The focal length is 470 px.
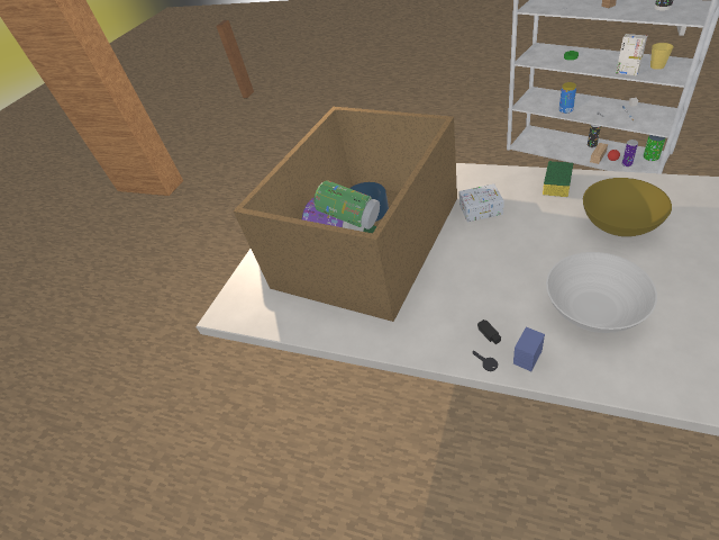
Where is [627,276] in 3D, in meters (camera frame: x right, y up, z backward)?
(0.500, -0.011, -0.855)

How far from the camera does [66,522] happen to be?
1668 mm

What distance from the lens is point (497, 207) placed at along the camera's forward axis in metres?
1.07

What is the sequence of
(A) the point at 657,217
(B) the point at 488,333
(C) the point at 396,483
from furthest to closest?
(C) the point at 396,483, (A) the point at 657,217, (B) the point at 488,333

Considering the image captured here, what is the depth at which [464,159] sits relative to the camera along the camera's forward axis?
8.951ft

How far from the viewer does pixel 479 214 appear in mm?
1078

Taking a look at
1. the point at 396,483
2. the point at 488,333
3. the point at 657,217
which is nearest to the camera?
the point at 488,333

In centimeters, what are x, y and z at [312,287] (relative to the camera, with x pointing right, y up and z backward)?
(-9.4, -3.5, -97.2)

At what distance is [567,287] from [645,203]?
30.3cm

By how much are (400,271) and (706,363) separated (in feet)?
1.76

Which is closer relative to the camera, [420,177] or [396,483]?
[420,177]

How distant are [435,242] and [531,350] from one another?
1.218ft

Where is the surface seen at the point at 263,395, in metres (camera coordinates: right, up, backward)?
(-0.372, -0.488, -1.870)

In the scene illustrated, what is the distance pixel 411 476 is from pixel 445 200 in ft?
3.15

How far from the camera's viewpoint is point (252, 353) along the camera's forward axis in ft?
6.64

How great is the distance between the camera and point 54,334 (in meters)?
2.33

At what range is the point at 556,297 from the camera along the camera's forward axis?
2.844ft

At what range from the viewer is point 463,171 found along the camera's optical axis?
123.0cm

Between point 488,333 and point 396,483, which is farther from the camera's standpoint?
point 396,483

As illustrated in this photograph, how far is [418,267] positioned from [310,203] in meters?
0.27

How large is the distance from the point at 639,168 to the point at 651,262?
1793 mm

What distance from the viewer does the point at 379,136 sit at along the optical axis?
111.6 centimetres
